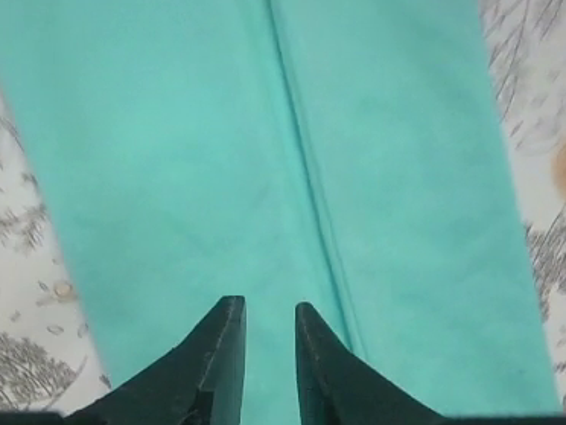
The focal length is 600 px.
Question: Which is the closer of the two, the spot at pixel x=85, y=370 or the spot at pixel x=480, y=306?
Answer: The spot at pixel x=85, y=370

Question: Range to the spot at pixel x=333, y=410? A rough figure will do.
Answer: About 8 centimeters

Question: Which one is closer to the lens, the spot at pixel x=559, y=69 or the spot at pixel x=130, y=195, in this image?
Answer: The spot at pixel x=130, y=195

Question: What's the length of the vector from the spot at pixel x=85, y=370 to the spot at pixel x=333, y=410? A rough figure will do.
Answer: About 22 centimeters

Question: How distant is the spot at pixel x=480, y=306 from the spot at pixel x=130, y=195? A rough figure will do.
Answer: About 19 centimeters

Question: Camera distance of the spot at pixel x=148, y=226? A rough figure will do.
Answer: About 28 centimeters

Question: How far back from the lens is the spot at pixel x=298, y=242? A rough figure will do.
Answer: About 29 centimeters

